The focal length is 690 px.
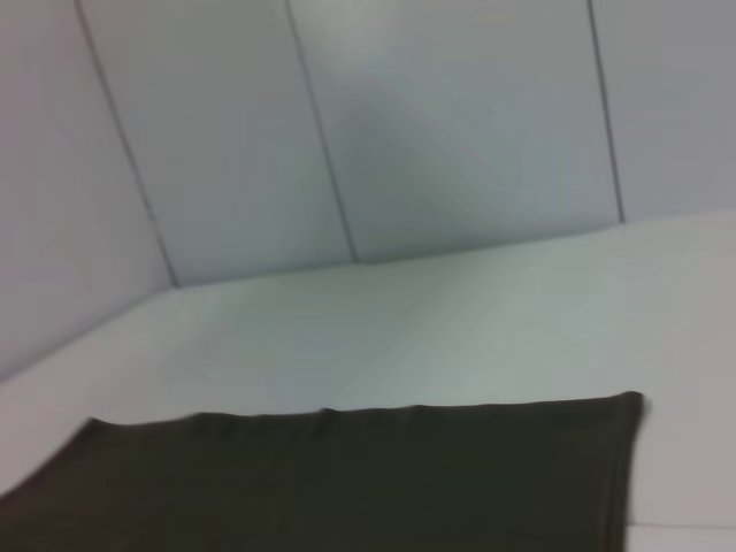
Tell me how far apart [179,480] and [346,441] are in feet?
0.448

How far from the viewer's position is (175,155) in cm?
112.9

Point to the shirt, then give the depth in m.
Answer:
(345, 478), 0.493 m

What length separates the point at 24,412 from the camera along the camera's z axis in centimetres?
81.5

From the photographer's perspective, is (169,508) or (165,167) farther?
(165,167)

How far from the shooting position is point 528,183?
0.913m

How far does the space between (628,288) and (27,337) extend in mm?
813

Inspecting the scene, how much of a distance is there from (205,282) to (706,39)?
831mm

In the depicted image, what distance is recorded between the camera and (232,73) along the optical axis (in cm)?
102.8

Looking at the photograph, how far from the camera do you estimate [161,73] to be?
1081 mm

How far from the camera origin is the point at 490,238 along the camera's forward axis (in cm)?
96.0

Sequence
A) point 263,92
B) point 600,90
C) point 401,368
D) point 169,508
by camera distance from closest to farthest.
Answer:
point 169,508
point 401,368
point 600,90
point 263,92

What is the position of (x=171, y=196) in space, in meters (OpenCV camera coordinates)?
(-0.337, -0.136, 1.164)

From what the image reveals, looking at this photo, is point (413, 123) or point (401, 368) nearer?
point (401, 368)

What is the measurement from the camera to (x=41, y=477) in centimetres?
62.8

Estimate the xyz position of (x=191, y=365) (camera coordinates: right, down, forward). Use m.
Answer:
(-0.215, 0.103, 0.822)

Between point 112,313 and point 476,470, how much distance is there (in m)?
0.840

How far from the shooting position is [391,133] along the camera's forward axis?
3.149 ft
